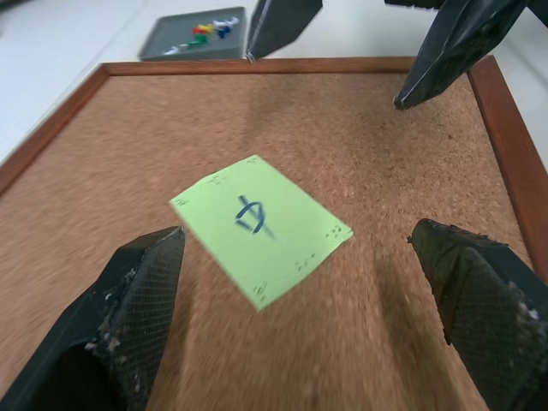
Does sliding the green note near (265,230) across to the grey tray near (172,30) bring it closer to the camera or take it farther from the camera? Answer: Farther.
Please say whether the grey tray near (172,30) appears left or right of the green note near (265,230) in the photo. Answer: Left.
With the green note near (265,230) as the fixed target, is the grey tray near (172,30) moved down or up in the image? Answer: Down.
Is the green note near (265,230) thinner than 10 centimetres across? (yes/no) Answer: Yes.
